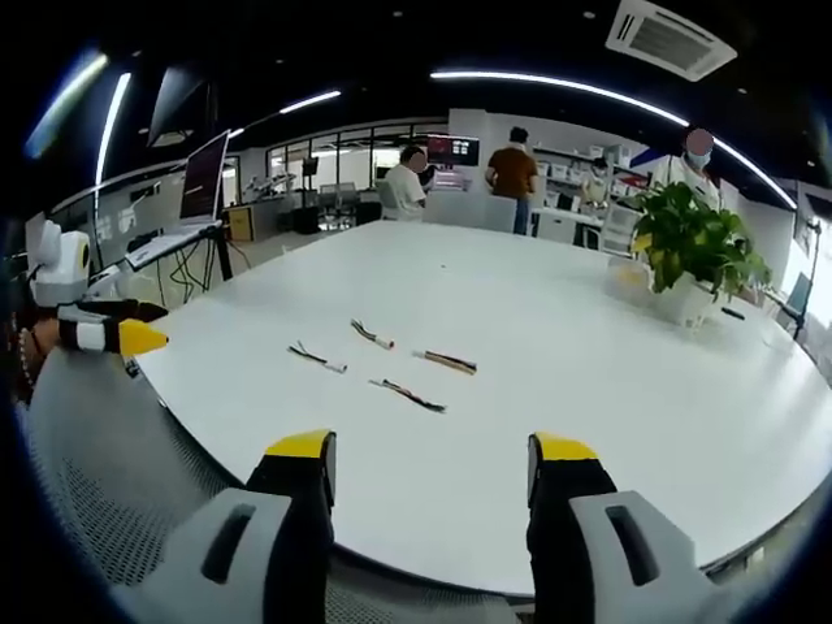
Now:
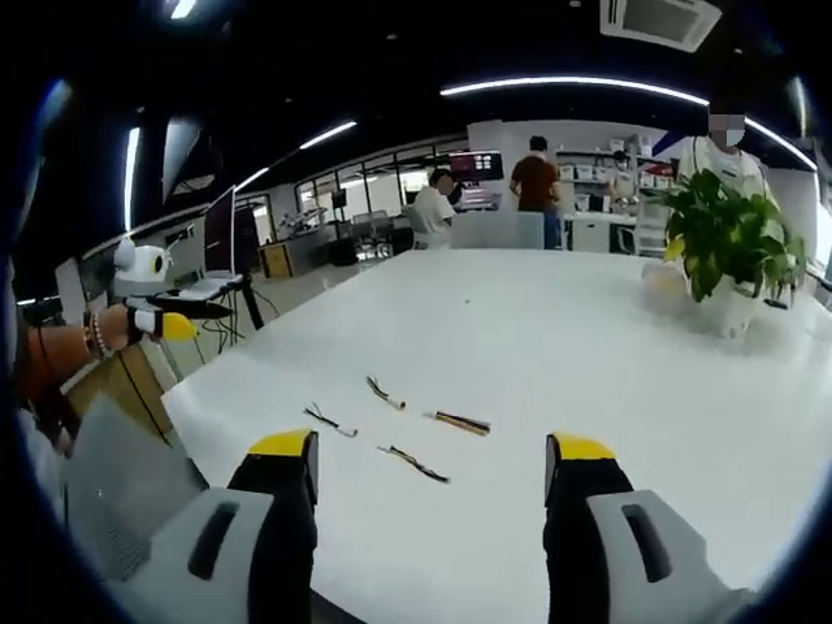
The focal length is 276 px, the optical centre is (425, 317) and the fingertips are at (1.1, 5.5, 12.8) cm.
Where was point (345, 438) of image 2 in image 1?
[334, 374]
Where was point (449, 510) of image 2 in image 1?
[446, 437]
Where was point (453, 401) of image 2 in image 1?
[439, 343]
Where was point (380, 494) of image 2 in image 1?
[376, 424]
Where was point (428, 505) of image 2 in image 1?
[423, 432]
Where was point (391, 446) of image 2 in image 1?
[383, 379]
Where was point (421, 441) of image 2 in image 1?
[412, 376]
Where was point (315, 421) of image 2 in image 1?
[300, 358]
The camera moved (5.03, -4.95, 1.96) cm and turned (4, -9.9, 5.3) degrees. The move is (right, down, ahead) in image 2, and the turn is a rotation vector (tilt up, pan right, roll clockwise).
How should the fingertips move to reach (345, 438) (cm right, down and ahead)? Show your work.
In image 1: (334, 374)
Lens distortion: too large to triangulate
Estimated depth ≈ 29.8 cm
Right of the camera ≈ -9.6 cm
Down from the camera ≈ 14.6 cm
Offset = (right, down, depth) - fingertips = (-9.6, 14.6, 29.8) - (1.1, 5.5, 12.8) = (-10.7, 9.1, 17.0) cm
Is that point where the fingertips would close? no
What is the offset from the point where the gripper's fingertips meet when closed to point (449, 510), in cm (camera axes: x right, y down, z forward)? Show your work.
In image 1: (446, 437)
Lens distortion: large, but it has little effect on this depth
Without the rotation = (446, 437) rotated by (-4, 9.9, -5.3) degrees = (510, 460)
Disparity in x = 510 - 449 = 61 px
Pixels from centre = 510 - 425 = 85 px
Depth = (focal length · move right - pixels from centre · move ahead) / disparity = (276 · 5.03 - 85 · 1.96) / 61 = (1388.28 - 166.6) / 61 = 1221.68 / 61 = 20.0 cm
Right of the camera ≈ 2.1 cm
Down from the camera ≈ 17.1 cm
Offset = (right, down, depth) - fingertips = (2.1, 17.1, 20.0) - (1.1, 5.5, 12.8) = (1.0, 11.6, 7.2) cm
Is that point where the fingertips would close? no
